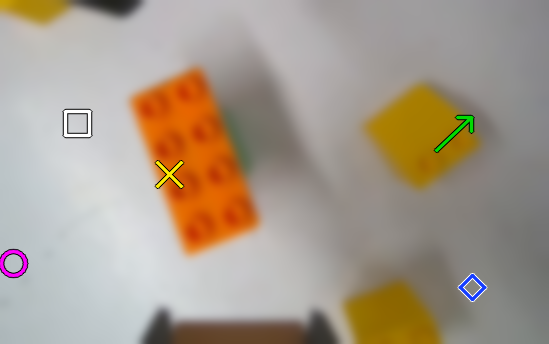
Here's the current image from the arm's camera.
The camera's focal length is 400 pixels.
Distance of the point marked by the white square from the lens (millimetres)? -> 202 mm
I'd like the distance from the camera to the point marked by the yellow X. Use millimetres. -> 155 mm
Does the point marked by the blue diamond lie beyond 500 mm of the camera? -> no
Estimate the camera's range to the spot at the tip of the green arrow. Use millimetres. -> 204 mm
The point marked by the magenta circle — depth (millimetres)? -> 209 mm
